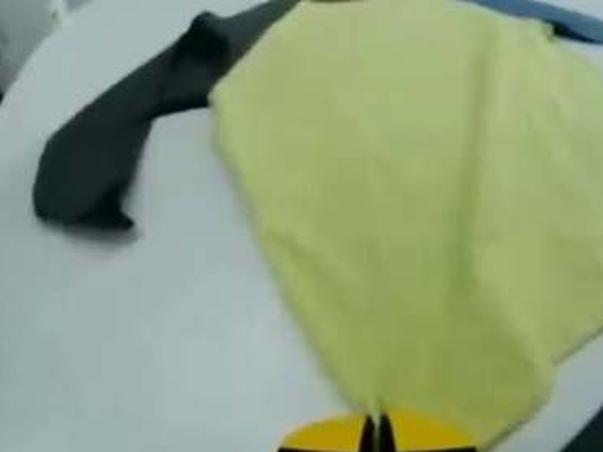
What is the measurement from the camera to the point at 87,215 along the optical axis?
0.708ft

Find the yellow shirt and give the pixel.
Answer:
(454, 189)

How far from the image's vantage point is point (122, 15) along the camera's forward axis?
1.850ft

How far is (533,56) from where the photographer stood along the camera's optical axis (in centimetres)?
21.6

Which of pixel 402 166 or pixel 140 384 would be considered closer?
pixel 140 384

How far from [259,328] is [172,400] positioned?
5.5cm

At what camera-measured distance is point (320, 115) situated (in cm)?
21.3

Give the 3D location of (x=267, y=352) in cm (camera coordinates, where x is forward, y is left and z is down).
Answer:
(14.4, 1.6, 5.4)

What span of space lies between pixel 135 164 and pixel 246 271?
0.136 m

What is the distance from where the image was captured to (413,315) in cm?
14.0

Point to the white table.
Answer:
[86,361]

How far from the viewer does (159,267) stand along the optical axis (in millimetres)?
180

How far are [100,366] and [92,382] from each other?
1.1 cm

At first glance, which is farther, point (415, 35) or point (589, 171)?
point (415, 35)

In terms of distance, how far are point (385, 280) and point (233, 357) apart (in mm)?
77

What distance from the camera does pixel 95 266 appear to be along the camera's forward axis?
7.49 inches

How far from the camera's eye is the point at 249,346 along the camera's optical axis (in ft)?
0.483

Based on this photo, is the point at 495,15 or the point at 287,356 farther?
the point at 495,15

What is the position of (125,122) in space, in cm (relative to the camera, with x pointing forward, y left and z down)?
(26.6, 15.6, -9.1)
